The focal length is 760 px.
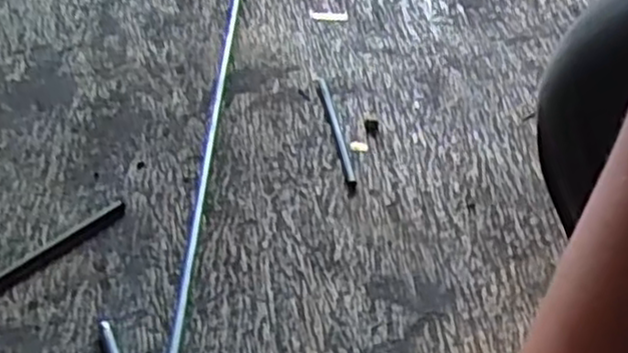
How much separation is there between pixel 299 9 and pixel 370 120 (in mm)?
356

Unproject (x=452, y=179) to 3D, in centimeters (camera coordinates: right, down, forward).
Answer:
(16.8, 0.4, 91.6)

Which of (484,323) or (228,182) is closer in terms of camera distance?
(484,323)

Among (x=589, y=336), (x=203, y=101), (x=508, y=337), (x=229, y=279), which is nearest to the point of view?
(x=589, y=336)

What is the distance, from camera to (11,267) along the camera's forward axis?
34.12 inches

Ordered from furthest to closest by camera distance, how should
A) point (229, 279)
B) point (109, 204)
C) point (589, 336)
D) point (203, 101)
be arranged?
point (203, 101) → point (109, 204) → point (229, 279) → point (589, 336)

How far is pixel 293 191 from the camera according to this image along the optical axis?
92.5 centimetres

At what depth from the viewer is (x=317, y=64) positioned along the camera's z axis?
114.3 centimetres

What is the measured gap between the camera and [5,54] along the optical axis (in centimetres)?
126.7

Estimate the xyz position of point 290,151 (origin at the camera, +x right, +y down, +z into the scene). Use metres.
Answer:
(-0.029, -0.032, 0.987)

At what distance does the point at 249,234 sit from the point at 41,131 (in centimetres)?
38.2

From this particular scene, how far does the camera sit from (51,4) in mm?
1401

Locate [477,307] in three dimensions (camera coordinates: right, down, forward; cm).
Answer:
(16.7, 13.4, 76.4)

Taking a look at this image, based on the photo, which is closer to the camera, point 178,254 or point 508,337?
point 508,337

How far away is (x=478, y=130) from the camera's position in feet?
3.276

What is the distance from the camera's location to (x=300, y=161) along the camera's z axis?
0.969 metres

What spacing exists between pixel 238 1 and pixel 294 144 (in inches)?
15.88

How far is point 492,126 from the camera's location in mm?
1002

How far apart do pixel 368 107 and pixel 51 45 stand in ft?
1.827

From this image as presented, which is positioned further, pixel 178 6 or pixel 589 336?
pixel 178 6

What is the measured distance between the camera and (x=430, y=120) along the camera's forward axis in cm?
101.3

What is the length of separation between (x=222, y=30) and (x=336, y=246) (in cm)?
52.6

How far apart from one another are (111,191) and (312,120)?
27.3 cm
